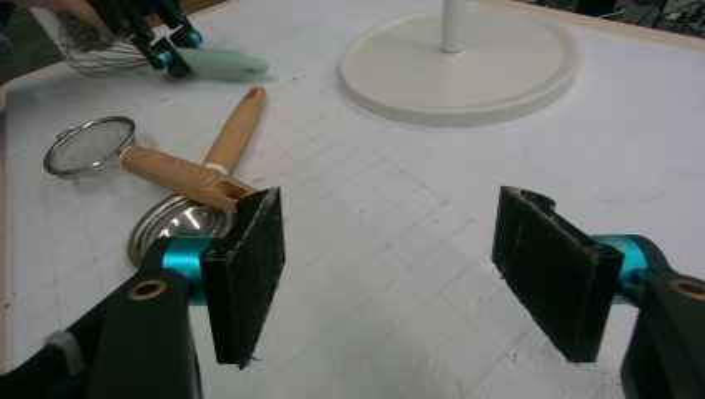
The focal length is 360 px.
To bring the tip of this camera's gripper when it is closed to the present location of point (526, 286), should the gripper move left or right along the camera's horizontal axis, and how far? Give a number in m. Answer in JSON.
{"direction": "right", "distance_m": 0.034}

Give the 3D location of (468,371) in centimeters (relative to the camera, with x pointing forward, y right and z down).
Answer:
(15.2, 4.9, 7.3)

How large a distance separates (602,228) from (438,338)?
0.109 m

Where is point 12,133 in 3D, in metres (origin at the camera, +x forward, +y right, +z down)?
(0.365, -0.346, -0.066)

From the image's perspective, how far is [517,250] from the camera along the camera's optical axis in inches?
3.65

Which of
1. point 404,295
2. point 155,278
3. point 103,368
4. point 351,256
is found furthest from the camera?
point 351,256

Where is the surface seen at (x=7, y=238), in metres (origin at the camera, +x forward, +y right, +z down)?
(0.254, -0.245, 0.028)

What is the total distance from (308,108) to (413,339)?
0.217 metres

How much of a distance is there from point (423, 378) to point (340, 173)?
14.0 centimetres

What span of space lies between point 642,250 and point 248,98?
0.977 feet

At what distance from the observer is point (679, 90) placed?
26.0 centimetres

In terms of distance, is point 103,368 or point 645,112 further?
point 645,112

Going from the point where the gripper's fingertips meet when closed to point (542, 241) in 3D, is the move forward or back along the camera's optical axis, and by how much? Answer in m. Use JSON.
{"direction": "back", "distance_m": 0.031}

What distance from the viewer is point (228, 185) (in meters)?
0.217

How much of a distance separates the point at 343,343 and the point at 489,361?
0.212 feet

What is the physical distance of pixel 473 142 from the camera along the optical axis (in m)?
0.253

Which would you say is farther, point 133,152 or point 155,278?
point 133,152

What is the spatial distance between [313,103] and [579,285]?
280 mm

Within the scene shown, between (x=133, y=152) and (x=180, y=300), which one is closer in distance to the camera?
(x=180, y=300)

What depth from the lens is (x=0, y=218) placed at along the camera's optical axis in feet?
0.891

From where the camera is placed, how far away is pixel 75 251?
0.235 meters

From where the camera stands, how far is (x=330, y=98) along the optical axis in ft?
1.054

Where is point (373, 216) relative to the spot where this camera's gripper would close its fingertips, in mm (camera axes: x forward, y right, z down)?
(107, 3, 5)

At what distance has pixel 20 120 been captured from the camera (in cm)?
38.6

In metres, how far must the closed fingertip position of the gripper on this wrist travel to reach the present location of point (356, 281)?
0.086

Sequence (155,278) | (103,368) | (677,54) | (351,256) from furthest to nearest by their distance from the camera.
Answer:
(677,54) → (351,256) → (155,278) → (103,368)

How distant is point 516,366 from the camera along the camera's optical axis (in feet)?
0.495
